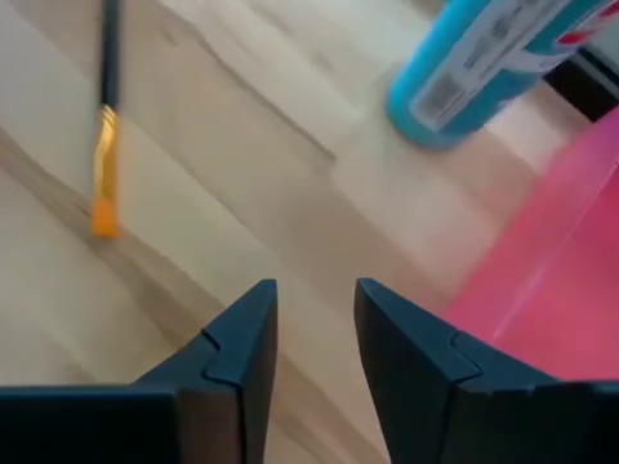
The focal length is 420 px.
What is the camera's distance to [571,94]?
0.800 feet

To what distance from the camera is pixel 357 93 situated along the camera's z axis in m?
0.22

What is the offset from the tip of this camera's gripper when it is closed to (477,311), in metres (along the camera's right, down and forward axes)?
(0.061, 0.013, 0.055)

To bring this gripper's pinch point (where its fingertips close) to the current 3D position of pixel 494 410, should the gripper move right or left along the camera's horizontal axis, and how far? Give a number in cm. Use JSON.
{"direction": "right", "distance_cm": 1.8}

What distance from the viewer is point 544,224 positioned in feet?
0.56

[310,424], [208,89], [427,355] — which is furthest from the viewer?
[208,89]

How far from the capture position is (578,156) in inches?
7.94

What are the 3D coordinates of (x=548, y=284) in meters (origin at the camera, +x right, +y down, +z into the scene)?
(0.119, 0.026, 0.214)

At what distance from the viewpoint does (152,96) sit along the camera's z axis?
0.20m

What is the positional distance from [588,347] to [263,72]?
210 mm

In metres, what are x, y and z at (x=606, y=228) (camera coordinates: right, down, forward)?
(0.156, -0.002, 0.228)

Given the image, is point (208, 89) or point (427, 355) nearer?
point (427, 355)

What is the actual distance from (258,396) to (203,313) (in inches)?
4.30

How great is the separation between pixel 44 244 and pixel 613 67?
0.30 m

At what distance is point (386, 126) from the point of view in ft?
0.72

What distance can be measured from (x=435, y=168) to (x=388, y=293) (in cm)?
13.9

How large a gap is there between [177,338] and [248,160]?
0.09 metres

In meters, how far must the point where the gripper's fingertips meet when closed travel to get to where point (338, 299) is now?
0.08

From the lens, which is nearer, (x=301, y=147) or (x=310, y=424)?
(x=310, y=424)

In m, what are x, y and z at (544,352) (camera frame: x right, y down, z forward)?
(0.111, 0.057, 0.205)

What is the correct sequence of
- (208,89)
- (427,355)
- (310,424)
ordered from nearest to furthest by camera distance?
(427,355) < (310,424) < (208,89)

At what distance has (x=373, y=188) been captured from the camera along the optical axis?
20.8cm

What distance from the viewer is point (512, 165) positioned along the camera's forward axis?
228 mm

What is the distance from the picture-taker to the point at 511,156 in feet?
0.75

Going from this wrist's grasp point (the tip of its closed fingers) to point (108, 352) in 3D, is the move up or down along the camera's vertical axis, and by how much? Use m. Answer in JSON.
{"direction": "down", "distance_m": 0.032}

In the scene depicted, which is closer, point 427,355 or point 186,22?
point 427,355

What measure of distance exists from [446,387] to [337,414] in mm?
131
